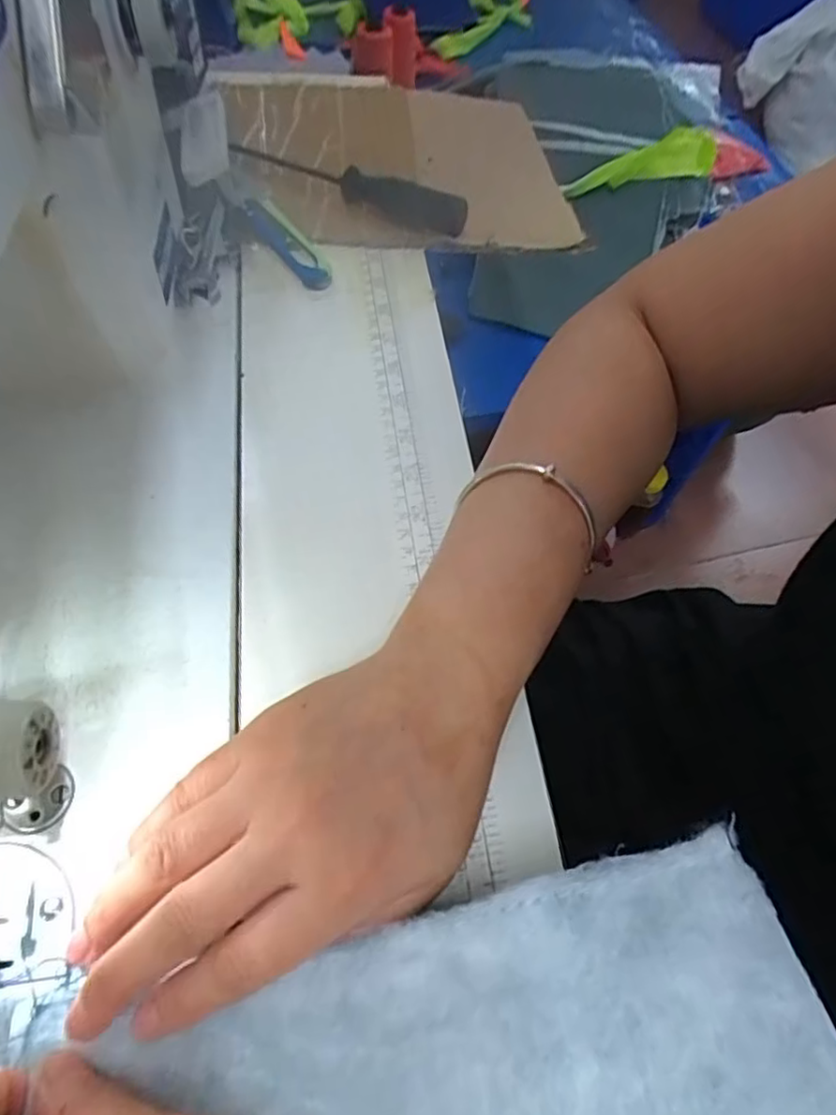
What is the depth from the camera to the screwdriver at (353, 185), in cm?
43.8
